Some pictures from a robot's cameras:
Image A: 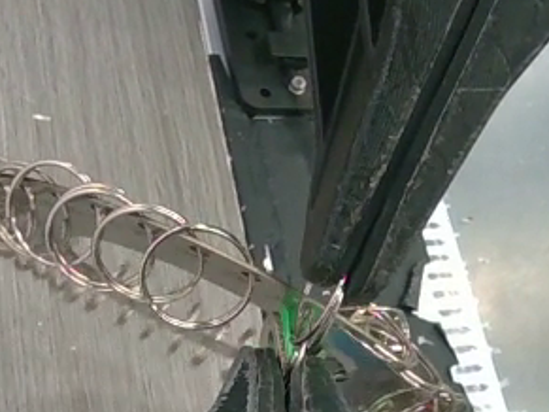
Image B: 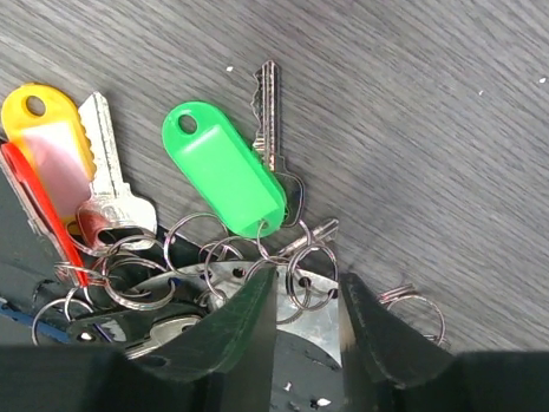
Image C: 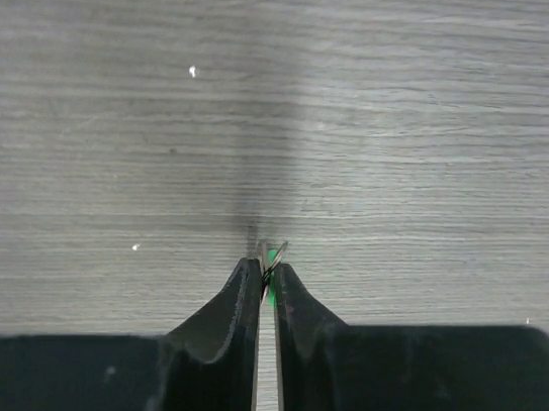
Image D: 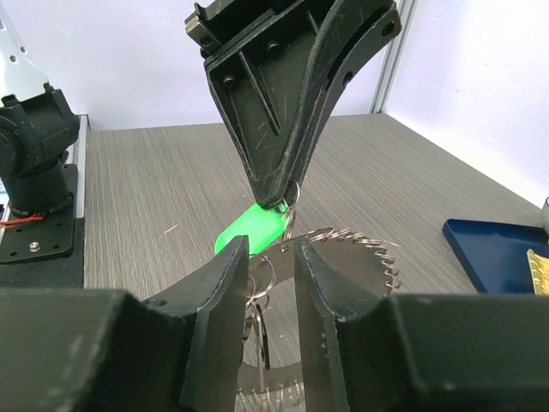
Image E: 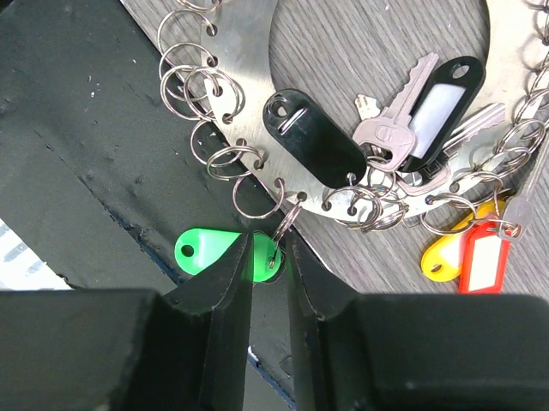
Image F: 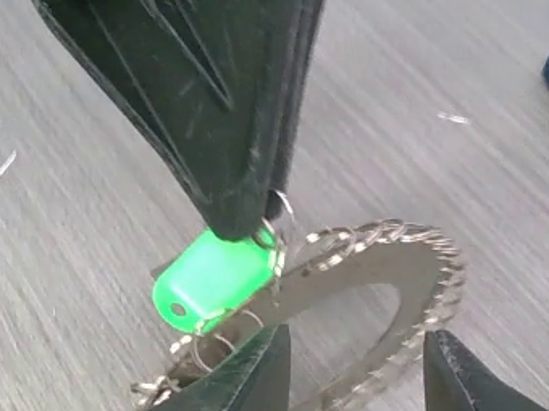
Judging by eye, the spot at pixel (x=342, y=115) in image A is 5.1 in from the camera.
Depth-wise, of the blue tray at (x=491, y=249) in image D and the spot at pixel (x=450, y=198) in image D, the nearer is the blue tray at (x=491, y=249) in image D.
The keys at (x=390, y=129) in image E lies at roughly 5.3 in from the camera.
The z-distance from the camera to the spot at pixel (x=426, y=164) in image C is 6.4 in.
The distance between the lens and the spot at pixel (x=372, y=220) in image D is 19.4 in.
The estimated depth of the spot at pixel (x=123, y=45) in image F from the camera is 6.6 in.
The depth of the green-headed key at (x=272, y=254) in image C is 6.7 in.
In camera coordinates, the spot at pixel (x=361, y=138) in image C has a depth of 6.1 in.
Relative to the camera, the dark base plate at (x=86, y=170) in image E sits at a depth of 5.7 in.
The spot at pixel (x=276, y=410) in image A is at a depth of 4.2 in.
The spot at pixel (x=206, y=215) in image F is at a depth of 6.9 in.
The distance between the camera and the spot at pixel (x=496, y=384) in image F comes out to 3.9 in.
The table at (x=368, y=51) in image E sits 5.3 in from the camera.
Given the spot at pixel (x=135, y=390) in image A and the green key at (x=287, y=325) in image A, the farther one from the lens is the spot at pixel (x=135, y=390) in image A.
